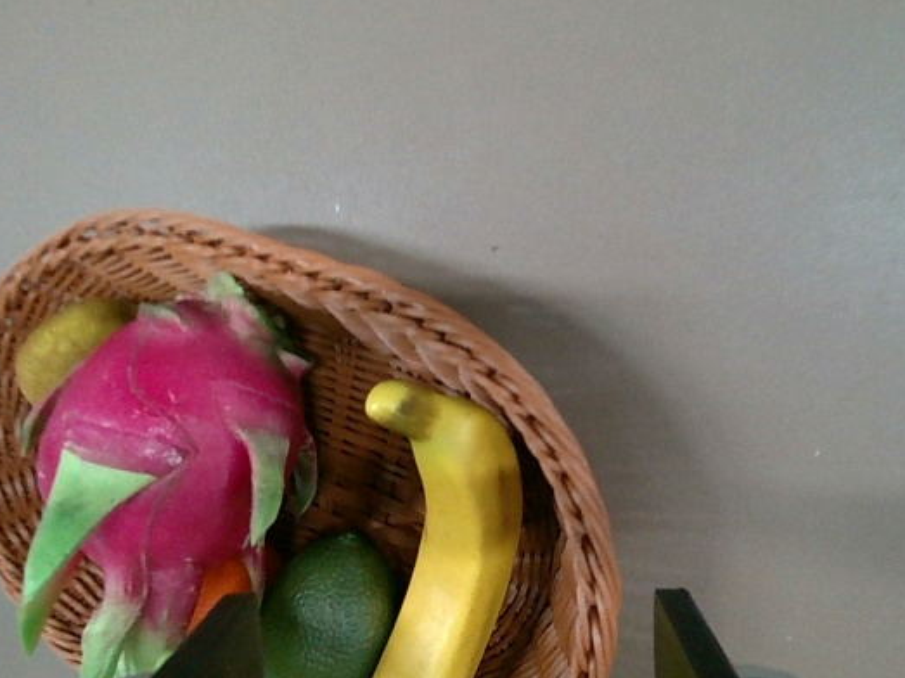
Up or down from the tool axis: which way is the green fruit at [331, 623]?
It's down in the gripper's frame.

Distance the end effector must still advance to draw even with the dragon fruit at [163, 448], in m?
Estimated 0.095 metres.

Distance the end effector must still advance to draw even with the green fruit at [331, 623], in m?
Estimated 0.114 metres.

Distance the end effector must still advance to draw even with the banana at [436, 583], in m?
Estimated 0.107 metres.

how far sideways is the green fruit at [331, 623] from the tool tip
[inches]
Around 2.4 inches left.

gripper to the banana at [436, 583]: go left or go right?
Going by the photo, left.

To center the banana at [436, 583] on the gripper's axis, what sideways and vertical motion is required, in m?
Go 0.015 metres left and 0.044 metres down.

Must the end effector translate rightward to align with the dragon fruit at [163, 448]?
Nope

